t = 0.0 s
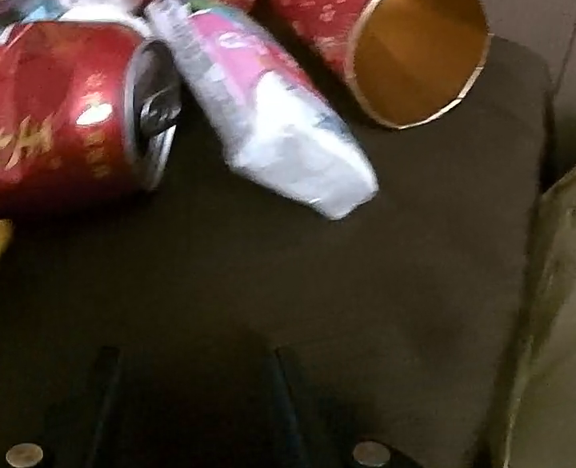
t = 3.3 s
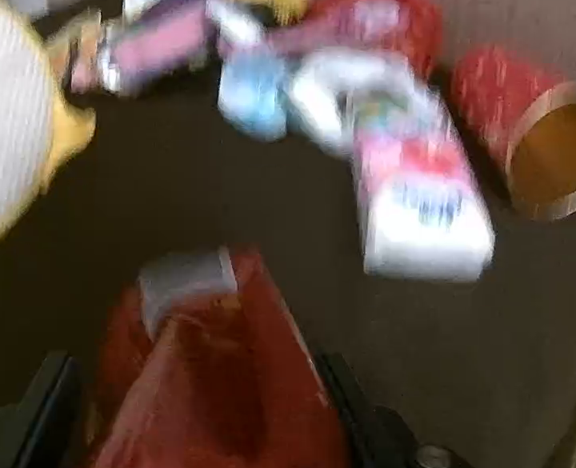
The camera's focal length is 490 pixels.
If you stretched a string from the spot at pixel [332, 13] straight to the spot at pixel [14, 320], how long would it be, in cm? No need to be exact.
roughly 21 cm
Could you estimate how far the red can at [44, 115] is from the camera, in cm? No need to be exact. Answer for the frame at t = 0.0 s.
roughly 13 cm
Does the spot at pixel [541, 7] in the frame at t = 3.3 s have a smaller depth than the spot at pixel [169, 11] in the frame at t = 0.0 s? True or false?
false
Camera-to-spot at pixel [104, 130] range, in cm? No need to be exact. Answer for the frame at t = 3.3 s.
roughly 28 cm
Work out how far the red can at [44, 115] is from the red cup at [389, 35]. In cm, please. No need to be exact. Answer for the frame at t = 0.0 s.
roughly 15 cm
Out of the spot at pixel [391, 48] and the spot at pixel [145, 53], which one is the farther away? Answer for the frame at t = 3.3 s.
the spot at pixel [145, 53]
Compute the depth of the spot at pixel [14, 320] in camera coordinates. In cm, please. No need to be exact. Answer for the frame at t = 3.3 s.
roughly 18 cm
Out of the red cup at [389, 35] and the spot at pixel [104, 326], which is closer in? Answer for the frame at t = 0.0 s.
the spot at pixel [104, 326]
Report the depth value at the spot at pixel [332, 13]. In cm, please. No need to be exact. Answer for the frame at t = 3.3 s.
roughly 24 cm
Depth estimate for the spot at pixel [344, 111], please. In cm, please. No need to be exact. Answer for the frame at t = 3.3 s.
roughly 24 cm
